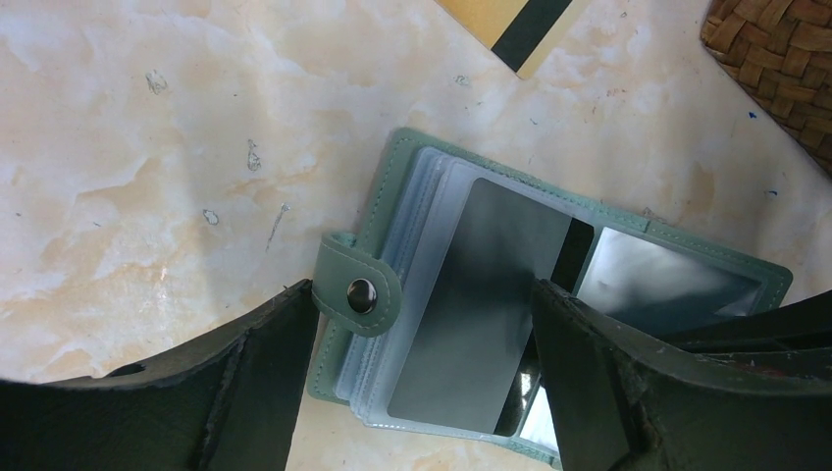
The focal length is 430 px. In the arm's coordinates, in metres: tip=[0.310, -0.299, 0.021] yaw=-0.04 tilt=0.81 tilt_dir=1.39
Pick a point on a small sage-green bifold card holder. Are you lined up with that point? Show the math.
Small sage-green bifold card holder: pixel (472, 230)
Where the gripper would land, going straight down: (423, 290)
Gap right in the picture ≈ 0.016 m
Gap up in the picture ≈ 0.022 m
Picture right, in the arm's axes = (cos(yaw), sin(yaw)) = (cos(-0.04), sin(-0.04)) = (0.999, -0.040)
Picture up, in the arm's axes = (-sin(yaw), cos(yaw)) = (0.040, 0.999)
Move = gap right * picture right + gap up * picture up = 0.016 * (0.999, -0.040) + 0.022 * (0.040, 0.999) = (0.017, 0.021) m
Goal = tip + move = (0.310, -0.299) + (0.017, 0.021) = (0.327, -0.278) m
Distance to move = sqrt(0.017^2 + 0.021^2) = 0.027 m
Lined up (within 0.02 m)? 0.027 >= 0.02, so no
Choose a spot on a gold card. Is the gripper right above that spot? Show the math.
Gold card: pixel (518, 26)
Where the gripper would land, going straight down: (423, 290)
Gap right in the picture ≈ 0.036 m
Gap up in the picture ≈ 0.096 m
Picture right, in the arm's axes = (cos(yaw), sin(yaw)) = (cos(-0.04), sin(-0.04)) = (0.999, -0.040)
Picture up, in the arm's axes = (-sin(yaw), cos(yaw)) = (0.040, 0.999)
Move = gap right * picture right + gap up * picture up = 0.036 * (0.999, -0.040) + 0.096 * (0.040, 0.999) = (0.040, 0.094) m
Goal = tip + move = (0.310, -0.299) + (0.040, 0.094) = (0.350, -0.205) m
Distance to move = sqrt(0.040^2 + 0.094^2) = 0.102 m
Lined up (within 0.02 m)? 0.102 >= 0.02, so no
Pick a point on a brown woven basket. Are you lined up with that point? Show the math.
Brown woven basket: pixel (766, 36)
Where the gripper would land, going straight down: (423, 290)
Gap right in the picture ≈ 0.119 m
Gap up in the picture ≈ 0.089 m
Picture right, in the arm's axes = (cos(yaw), sin(yaw)) = (cos(-0.04), sin(-0.04)) = (0.999, -0.040)
Picture up, in the arm's axes = (-sin(yaw), cos(yaw)) = (0.040, 0.999)
Move = gap right * picture right + gap up * picture up = 0.119 * (0.999, -0.040) + 0.089 * (0.040, 0.999) = (0.122, 0.084) m
Goal = tip + move = (0.310, -0.299) + (0.122, 0.084) = (0.432, -0.215) m
Distance to move = sqrt(0.122^2 + 0.084^2) = 0.148 m
Lined up (within 0.02 m)? 0.148 >= 0.02, so no
